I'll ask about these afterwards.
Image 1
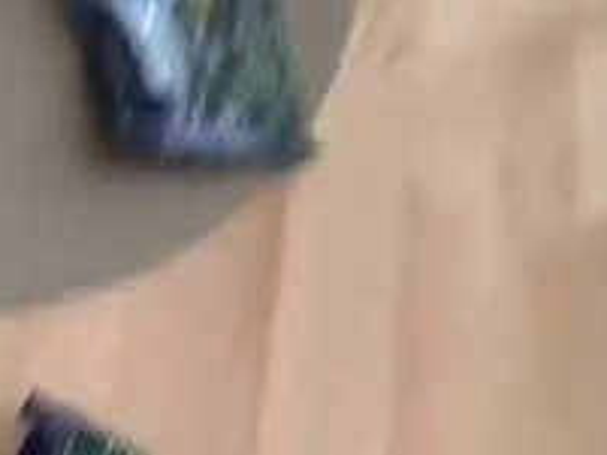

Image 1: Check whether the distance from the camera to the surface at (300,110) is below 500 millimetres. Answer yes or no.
yes
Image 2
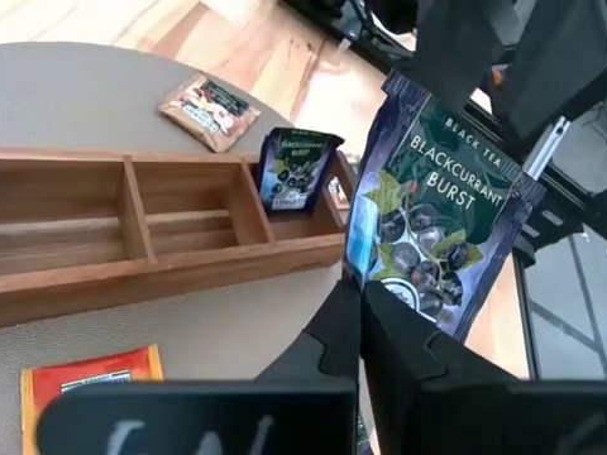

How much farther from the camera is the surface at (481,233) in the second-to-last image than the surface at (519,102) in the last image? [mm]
238 millimetres
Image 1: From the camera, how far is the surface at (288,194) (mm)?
about 277 millimetres
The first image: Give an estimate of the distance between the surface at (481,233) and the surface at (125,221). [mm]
about 146 millimetres
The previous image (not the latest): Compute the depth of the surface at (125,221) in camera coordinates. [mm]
about 232 millimetres
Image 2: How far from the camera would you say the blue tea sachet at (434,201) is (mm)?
about 121 millimetres
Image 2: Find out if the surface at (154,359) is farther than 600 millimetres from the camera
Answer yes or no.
no
